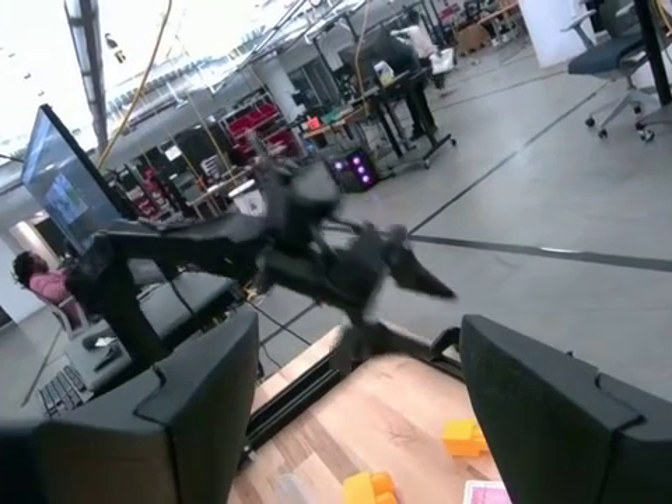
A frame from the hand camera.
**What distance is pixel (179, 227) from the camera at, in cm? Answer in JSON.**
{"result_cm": 56.1}

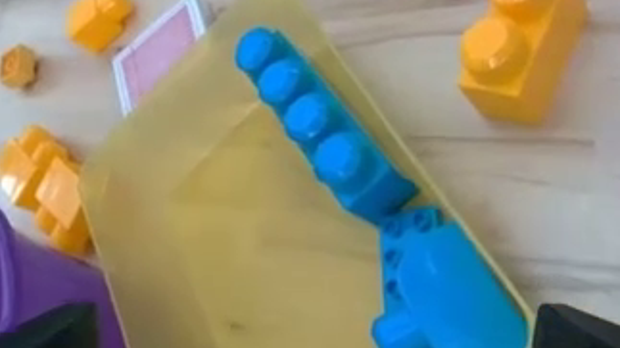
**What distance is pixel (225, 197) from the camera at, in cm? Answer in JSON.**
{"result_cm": 41.5}

